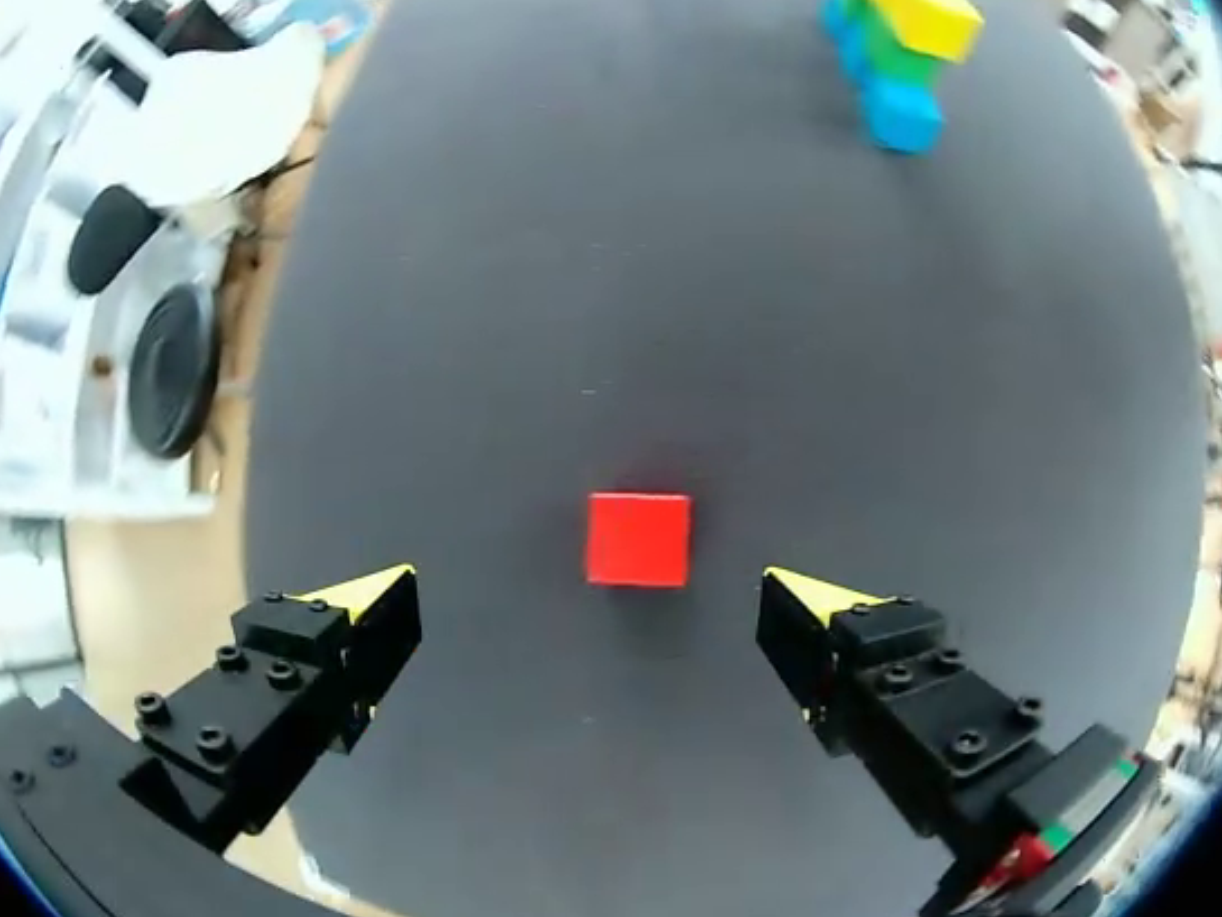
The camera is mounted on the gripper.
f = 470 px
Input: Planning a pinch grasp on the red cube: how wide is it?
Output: 34mm.
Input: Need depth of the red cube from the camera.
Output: 149mm.
